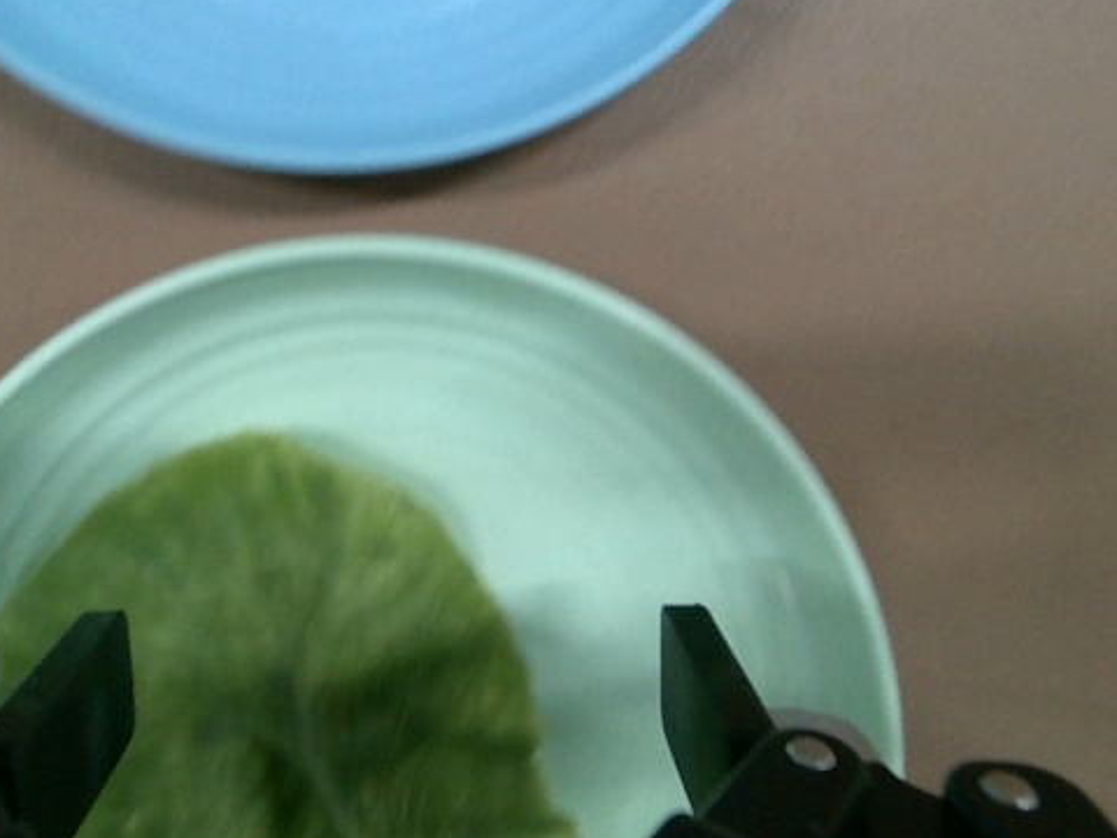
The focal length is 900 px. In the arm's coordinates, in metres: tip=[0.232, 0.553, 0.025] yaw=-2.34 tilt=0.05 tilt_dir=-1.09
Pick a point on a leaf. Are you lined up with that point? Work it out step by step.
Leaf: pixel (336, 694)
Where the gripper would land: (400, 596)
Error right in the picture ≈ -0.012 m
Error up in the picture ≈ -0.017 m
Picture right, in the arm's axes = (cos(yaw), sin(yaw)) = (cos(-2.34), sin(-2.34)) = (-0.696, -0.718)
Picture up, in the arm's axes = (-sin(yaw), cos(yaw)) = (0.718, -0.696)
Move = error right × picture right + error up × picture up = -0.012 × (-0.696, -0.718) + (-0.017) × (0.718, -0.696) = (-0.004, 0.020) m
Goal = tip + move = (0.232, 0.553) + (-0.004, 0.020) = (0.228, 0.573) m
Length of the move = √((-0.004)² + 0.020²) = 0.02040 m
Lined up (within 0.02 m)? 0.02040 ≥ 0.02, so no
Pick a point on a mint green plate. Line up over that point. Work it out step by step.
Mint green plate: pixel (608, 473)
Where the gripper would land: (400, 596)
Error right in the picture ≈ 0.041 m
Error up in the picture ≈ 0.022 m
Picture right, in the arm's axes = (cos(yaw), sin(yaw)) = (cos(-2.34), sin(-2.34)) = (-0.696, -0.718)
Picture up, in the arm's axes = (-sin(yaw), cos(yaw)) = (0.718, -0.696)
Move = error right × picture right + error up × picture up = 0.041 × (-0.696, -0.718) + 0.022 × (0.718, -0.696) = (-0.013, -0.045) m
Goal = tip + move = (0.232, 0.553) + (-0.013, -0.045) = (0.219, 0.508) m
Length of the move = √((-0.013)² + (-0.045)²) = 0.047 m
Lined up to begin with (within 0.02 m)? 0.047 ≥ 0.02, so no
